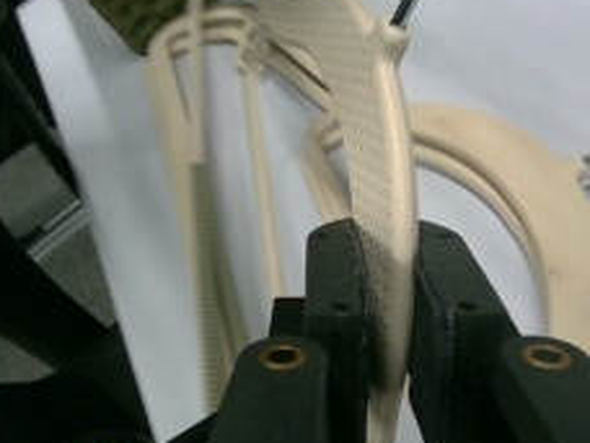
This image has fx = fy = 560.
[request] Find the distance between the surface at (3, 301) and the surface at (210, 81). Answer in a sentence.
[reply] I'd say 11.2 inches.
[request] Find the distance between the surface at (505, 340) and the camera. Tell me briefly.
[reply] About 2.9 inches from the camera.
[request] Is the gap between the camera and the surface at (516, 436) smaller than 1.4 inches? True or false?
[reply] False
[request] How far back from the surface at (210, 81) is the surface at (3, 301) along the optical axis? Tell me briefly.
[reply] About 6.6 inches further away.
